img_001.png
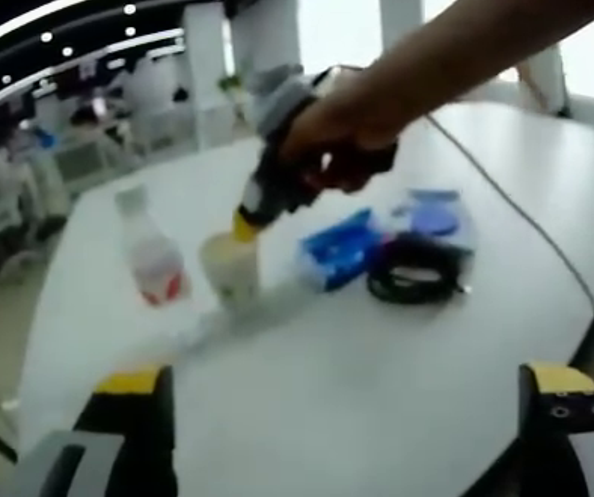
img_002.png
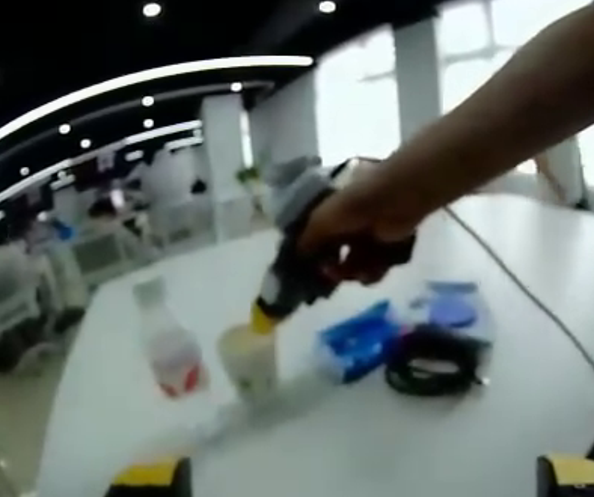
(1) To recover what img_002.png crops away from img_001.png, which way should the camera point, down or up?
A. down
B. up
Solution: A
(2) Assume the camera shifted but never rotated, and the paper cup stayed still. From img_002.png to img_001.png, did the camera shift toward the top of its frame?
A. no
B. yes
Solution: A
